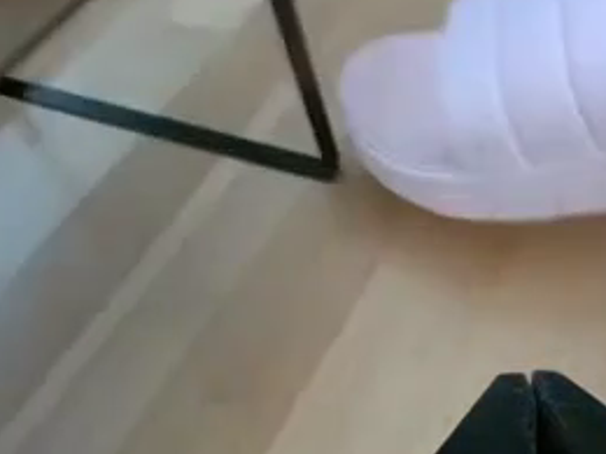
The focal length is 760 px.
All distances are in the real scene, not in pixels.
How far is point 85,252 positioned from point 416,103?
151 mm

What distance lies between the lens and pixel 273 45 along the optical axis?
0.395 metres

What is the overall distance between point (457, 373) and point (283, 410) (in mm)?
62

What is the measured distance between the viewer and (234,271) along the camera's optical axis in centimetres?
30.8

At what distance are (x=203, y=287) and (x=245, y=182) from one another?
0.055 m

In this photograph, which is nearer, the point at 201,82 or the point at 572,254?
the point at 572,254

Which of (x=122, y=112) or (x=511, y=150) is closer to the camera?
(x=511, y=150)

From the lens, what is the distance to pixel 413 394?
0.256 metres

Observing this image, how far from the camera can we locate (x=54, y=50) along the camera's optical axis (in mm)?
428

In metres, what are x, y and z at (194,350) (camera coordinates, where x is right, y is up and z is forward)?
(-0.039, -0.046, 0.287)

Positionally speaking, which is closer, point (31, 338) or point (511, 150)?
point (511, 150)

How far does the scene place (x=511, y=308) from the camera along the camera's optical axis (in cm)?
26.9

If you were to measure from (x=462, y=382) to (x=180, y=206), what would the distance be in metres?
0.148

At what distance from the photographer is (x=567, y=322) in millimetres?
260

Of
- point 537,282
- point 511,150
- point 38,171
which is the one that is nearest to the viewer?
point 511,150

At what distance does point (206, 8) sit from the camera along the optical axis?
1.402 ft

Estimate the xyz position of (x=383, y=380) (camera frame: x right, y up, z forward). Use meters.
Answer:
(0.028, -0.054, 0.262)

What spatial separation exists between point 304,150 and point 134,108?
9.3 cm

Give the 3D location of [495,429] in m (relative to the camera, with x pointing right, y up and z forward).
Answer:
(0.021, -0.022, 0.080)

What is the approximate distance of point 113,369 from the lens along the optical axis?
0.290 m

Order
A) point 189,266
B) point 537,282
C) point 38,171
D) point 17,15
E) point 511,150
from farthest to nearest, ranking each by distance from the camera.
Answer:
point 38,171 → point 189,266 → point 537,282 → point 511,150 → point 17,15

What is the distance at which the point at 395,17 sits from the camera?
39.3 cm

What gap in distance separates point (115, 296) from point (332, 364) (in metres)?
0.095
